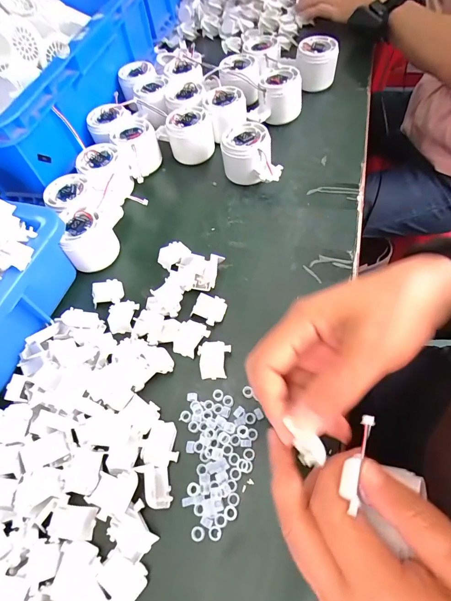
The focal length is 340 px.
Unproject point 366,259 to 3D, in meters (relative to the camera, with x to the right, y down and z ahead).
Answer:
(0.399, -0.117, 0.954)

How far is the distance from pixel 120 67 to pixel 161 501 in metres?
0.596

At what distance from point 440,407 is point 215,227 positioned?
0.313m

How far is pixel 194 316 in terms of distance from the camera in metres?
0.328

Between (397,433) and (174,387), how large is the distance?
10.03 inches

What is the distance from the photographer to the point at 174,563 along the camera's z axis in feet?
0.763

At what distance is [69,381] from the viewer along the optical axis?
0.290 meters

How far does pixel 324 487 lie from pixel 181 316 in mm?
198

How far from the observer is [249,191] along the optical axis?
16.37 inches

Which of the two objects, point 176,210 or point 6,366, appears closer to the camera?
point 6,366

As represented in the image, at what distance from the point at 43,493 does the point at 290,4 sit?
0.868m

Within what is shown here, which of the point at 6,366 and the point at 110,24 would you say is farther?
the point at 110,24

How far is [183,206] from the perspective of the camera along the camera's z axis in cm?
42.2

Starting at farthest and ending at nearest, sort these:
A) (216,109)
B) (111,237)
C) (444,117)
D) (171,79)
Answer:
1. (444,117)
2. (171,79)
3. (216,109)
4. (111,237)

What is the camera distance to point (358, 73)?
0.523 metres

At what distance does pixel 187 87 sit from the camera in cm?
46.7

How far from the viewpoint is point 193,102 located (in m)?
0.446

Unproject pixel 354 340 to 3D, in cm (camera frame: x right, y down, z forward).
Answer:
(6.9, 2.1, 18.0)

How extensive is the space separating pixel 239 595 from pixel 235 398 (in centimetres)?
12.8

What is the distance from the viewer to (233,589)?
0.727 feet

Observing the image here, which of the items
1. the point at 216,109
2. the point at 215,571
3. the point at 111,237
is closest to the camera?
the point at 215,571

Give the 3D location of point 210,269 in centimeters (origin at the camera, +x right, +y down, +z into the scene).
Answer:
(-1.6, -3.2, 34.2)
